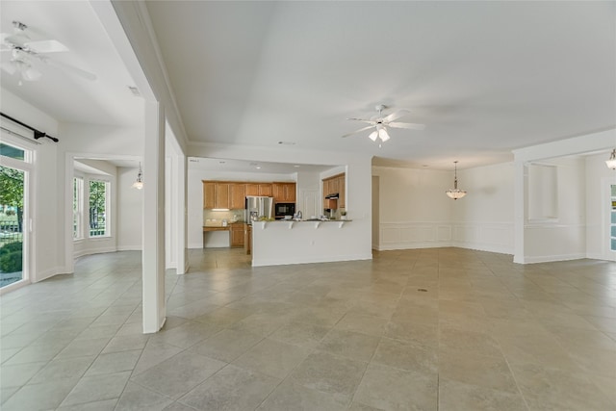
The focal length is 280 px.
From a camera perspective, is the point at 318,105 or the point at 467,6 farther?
the point at 318,105

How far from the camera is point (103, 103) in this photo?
14.0 ft

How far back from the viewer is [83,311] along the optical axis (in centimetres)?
354

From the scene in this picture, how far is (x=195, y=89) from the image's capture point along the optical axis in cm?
347

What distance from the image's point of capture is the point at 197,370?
2244mm

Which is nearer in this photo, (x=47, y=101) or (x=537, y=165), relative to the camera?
(x=47, y=101)

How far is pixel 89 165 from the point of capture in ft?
23.7

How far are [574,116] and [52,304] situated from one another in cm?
798

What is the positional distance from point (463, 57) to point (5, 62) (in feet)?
13.7

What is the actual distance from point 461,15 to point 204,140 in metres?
5.06

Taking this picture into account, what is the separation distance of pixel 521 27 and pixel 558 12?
8.8 inches

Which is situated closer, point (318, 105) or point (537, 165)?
point (318, 105)

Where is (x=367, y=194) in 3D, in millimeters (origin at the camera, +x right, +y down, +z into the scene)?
(1513, -271, 7266)

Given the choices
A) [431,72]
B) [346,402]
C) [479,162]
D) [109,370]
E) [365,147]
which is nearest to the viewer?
[346,402]

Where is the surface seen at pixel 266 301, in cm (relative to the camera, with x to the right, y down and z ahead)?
(-58, 133, 392)

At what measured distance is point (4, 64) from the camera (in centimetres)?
243

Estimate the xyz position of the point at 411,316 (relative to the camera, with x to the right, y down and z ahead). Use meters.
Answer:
(1.24, 1.33, 3.41)

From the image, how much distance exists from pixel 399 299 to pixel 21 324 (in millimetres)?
4517

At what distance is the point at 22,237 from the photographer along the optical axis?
4.70m

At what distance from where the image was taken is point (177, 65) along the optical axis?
2.91 metres

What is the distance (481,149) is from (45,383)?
7.99 m

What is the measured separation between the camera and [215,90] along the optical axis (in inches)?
139

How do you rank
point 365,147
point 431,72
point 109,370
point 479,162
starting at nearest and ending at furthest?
point 109,370 < point 431,72 < point 365,147 < point 479,162
